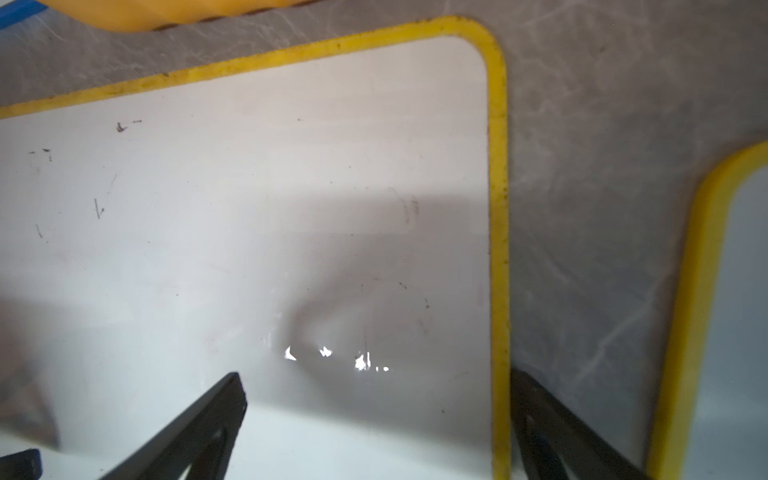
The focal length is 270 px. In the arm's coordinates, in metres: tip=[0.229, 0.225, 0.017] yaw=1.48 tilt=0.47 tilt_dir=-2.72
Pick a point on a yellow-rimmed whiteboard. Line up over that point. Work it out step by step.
Yellow-rimmed whiteboard: at (257, 221)
Spot straight below the gripper: (384, 371)
Gap right in the picture ≈ -0.054 m
Gap up in the picture ≈ 0.054 m
Picture right, in the arm's axes = (cos(yaw), sin(yaw)) = (cos(1.48), sin(1.48)) = (0.091, 0.996)
Picture up, in the arm's axes = (-sin(yaw), cos(yaw)) = (-0.996, 0.091)
Move = gap right × picture right + gap up × picture up = -0.054 × (0.091, 0.996) + 0.054 × (-0.996, 0.091) = (-0.059, -0.049) m
New position = tip + move = (0.229, 0.225) + (-0.059, -0.049) = (0.170, 0.176) m
Length of the move = √((-0.059)² + (-0.049)²) = 0.077 m
Lined up to begin with (within 0.02 m)? 0.077 ≥ 0.02, so no
